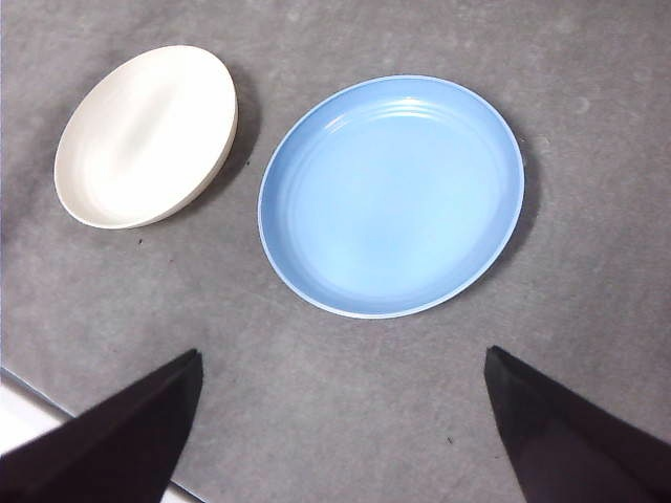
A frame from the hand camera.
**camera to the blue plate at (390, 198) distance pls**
Approximately 0.368m

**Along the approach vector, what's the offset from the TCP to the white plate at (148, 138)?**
Approximately 0.377m

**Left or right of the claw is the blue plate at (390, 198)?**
Right

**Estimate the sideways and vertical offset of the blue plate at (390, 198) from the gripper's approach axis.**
0.036m right; 0.024m down

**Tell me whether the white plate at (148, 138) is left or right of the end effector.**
Left

